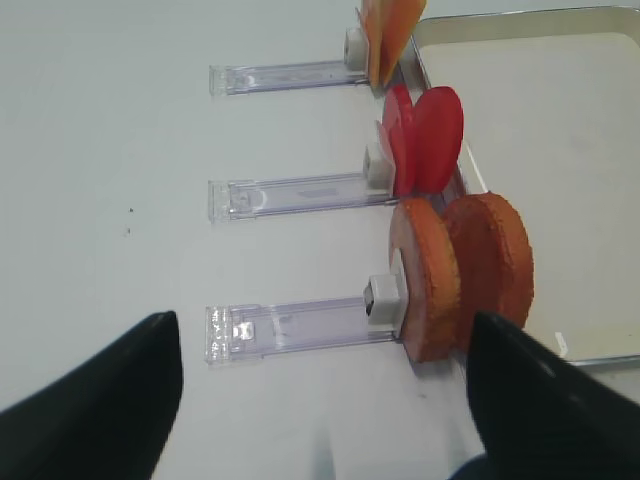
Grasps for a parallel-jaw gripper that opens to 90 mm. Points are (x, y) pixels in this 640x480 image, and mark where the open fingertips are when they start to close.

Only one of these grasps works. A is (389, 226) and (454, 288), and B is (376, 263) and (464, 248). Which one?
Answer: B

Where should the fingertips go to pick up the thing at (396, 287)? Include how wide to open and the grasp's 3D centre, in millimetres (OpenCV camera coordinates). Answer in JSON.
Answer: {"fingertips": [[374, 272], [476, 268]], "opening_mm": 58, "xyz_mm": [59, 30, 279]}

